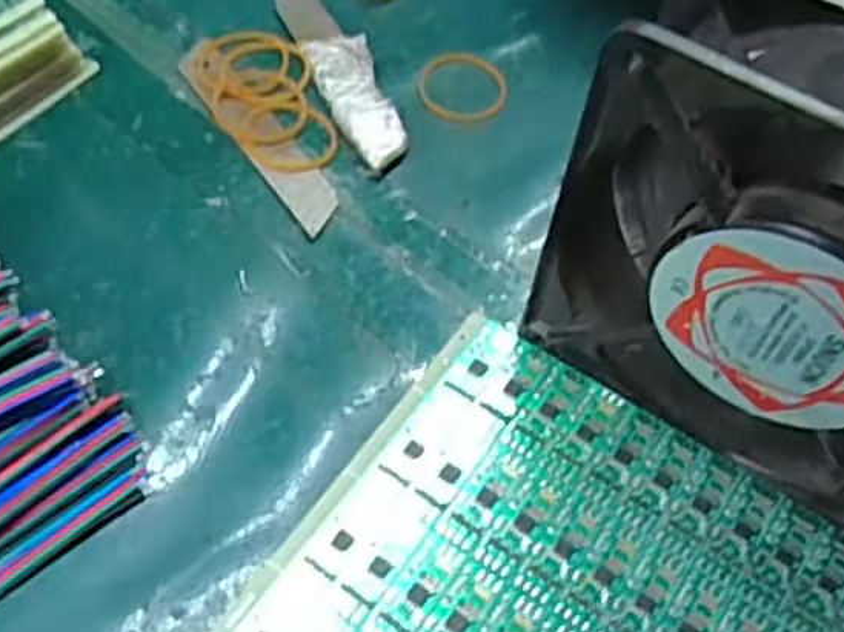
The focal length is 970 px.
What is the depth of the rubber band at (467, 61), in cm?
35.1
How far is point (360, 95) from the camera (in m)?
0.337
